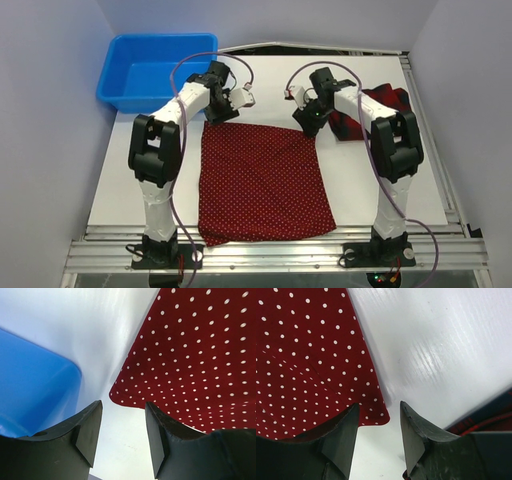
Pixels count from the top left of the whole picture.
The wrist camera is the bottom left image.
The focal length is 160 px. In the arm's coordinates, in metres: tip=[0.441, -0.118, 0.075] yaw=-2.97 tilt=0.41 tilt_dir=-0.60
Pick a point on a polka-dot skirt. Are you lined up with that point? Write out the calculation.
Polka-dot skirt: pixel (192, 348)
Going straight down, the gripper lands at: (137, 375)
Error right in the image ≈ 0.055 m
Error up in the image ≈ 0.041 m
Image right, in the arm's axes = (cos(yaw), sin(yaw)) = (cos(-2.97), sin(-2.97)) = (-0.985, -0.171)
Image up, in the arm's axes = (-sin(yaw), cos(yaw)) = (0.171, -0.985)
Move = error right × image right + error up × image up = 0.055 × (-0.985, -0.171) + 0.041 × (0.171, -0.985) = (-0.047, -0.050) m
New position = tip + move = (0.441, -0.118) + (-0.047, -0.050) = (0.394, -0.168) m
Length of the move = √((-0.047)² + (-0.050)²) = 0.069 m
Lined up (within 0.02 m)? 0.069 ≥ 0.02, so no
